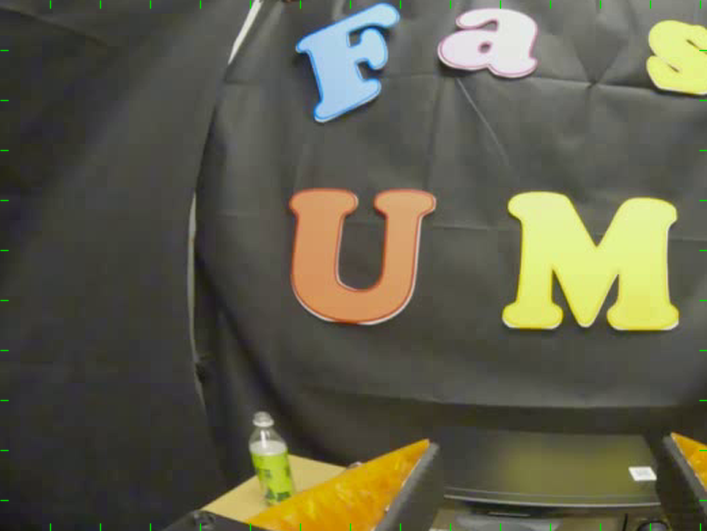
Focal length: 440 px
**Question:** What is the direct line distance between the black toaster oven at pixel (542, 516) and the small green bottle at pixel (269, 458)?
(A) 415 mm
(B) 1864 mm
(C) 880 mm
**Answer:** (A)

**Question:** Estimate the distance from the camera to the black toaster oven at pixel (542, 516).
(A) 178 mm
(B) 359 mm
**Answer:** (B)

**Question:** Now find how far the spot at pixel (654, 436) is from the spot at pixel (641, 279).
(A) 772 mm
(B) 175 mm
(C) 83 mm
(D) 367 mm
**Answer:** (D)

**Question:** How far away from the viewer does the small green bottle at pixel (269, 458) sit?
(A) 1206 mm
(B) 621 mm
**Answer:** (B)

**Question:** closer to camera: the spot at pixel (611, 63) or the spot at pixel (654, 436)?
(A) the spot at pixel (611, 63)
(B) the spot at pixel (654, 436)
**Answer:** (B)

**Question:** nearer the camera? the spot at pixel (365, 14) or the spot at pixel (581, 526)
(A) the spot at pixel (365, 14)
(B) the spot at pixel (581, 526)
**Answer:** (B)

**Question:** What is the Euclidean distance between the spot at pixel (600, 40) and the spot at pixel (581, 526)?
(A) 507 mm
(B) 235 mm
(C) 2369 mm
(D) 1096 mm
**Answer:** (D)

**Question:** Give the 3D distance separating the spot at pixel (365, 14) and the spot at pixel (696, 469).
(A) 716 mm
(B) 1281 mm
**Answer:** (B)

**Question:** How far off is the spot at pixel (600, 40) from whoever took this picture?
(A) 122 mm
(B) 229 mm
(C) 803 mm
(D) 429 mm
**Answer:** (C)

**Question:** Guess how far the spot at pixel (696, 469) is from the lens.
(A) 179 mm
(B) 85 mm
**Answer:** (B)

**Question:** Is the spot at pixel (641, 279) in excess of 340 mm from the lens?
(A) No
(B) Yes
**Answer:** (B)

